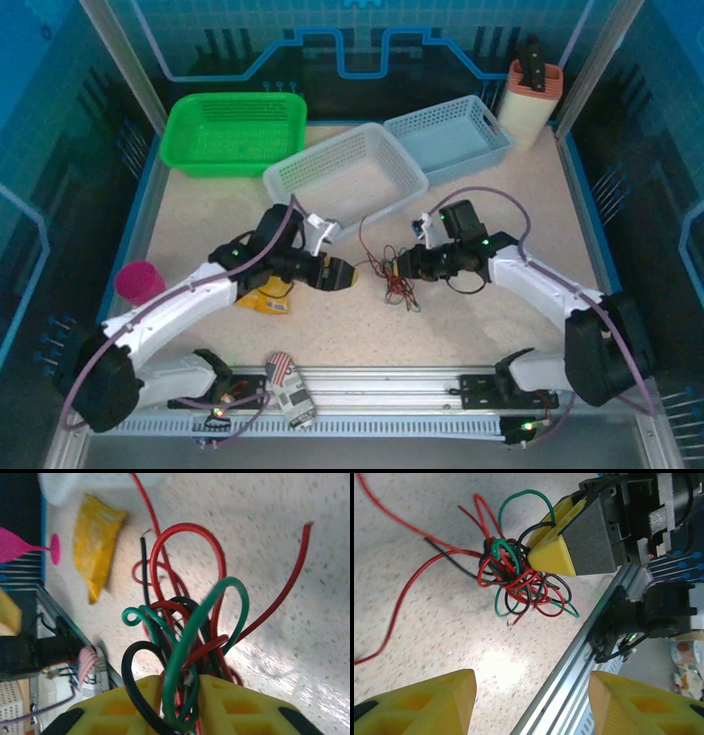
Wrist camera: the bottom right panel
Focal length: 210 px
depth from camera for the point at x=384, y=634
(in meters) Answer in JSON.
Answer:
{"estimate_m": 0.195}
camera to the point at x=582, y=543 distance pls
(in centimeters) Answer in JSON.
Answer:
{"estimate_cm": 15.6}
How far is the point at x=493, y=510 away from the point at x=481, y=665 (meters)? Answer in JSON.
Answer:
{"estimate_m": 0.214}
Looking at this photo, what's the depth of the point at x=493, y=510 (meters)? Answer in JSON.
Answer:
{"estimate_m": 0.303}
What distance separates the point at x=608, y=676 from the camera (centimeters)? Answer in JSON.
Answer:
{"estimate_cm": 8.1}
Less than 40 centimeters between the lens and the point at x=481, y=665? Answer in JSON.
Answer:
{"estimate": true}
